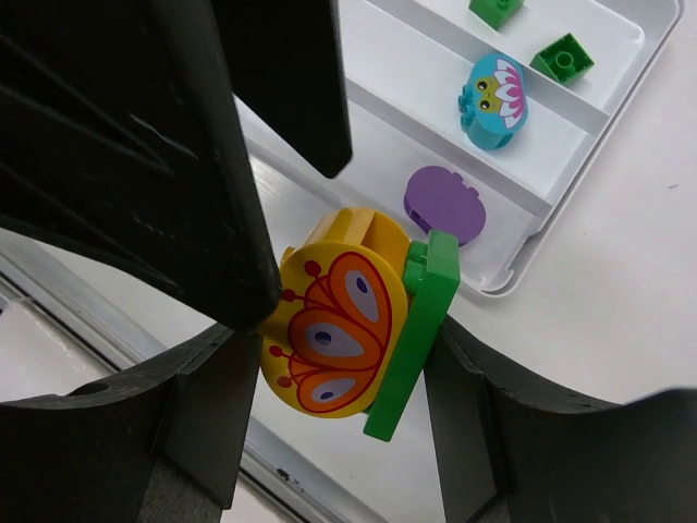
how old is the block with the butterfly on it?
can't tell from the photo

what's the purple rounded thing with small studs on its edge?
a toy building brick

Which is closer to where the photo was taken from, the spot at (521,338) or the spot at (335,162)?
The spot at (335,162).

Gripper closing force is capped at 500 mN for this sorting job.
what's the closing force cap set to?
The closing force cap is 500 mN.

I want the one farther from the camera, the green plate at (414,345) or the white tray at (414,55).
The white tray.

Is the spot at (62,168) further away from the camera than the spot at (429,85)?
No.

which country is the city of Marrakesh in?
Marrakesh is in Morocco.

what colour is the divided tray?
white

